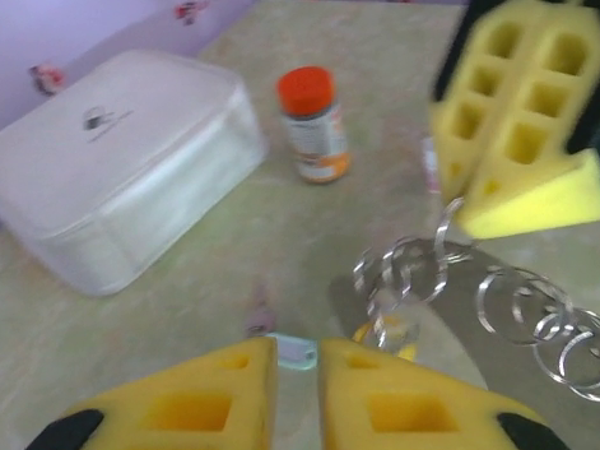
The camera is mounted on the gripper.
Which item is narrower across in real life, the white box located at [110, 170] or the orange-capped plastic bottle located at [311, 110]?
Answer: orange-capped plastic bottle
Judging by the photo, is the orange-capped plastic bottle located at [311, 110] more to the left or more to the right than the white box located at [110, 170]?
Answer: right
